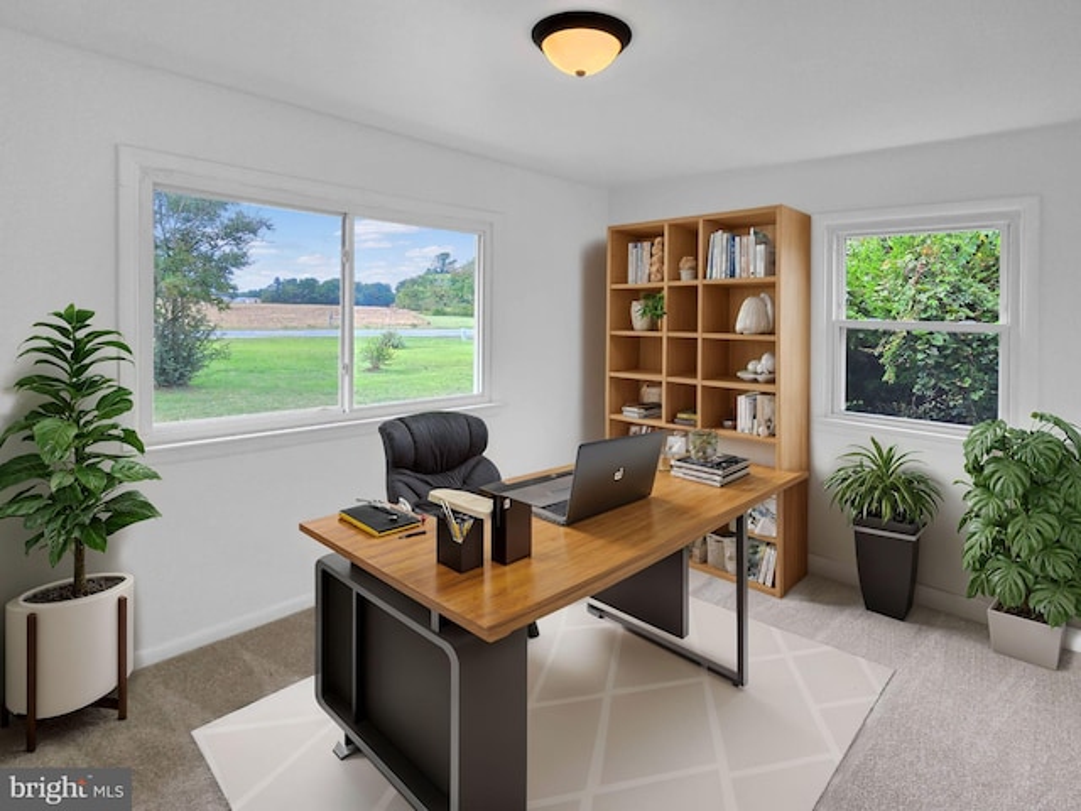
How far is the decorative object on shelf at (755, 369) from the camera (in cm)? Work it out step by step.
Edge pixels: (736, 372), (775, 372)
Actual size ≈ 22.7 cm
Size in the image = 775 - 736 = 39 px
Focal length ≈ 660 px
Depth = focal length × actual size / size in the image = 660 × 22.7 / 39 = 384.2 cm
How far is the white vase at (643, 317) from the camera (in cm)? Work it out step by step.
Edge pixels: (641, 299), (641, 331)
Actual size ≈ 21.4 cm
Size in the image = 331 - 299 = 32 px
Depth = focal length × actual size / size in the image = 660 × 21.4 / 32 = 441.4 cm
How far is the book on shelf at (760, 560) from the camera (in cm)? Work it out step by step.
Edge pixels: (762, 541), (761, 585)
Actual size ≈ 25.5 cm
Size in the image = √((762 - 761)² + (585 - 541)²) = 44 px
Depth = focal length × actual size / size in the image = 660 × 25.5 / 44 = 382.5 cm
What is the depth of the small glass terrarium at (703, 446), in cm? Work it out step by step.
Edge pixels: (703, 428), (703, 461)
Actual size ≈ 13.6 cm
Size in the image = 461 - 428 = 33 px
Depth = focal length × actual size / size in the image = 660 × 13.6 / 33 = 272.0 cm
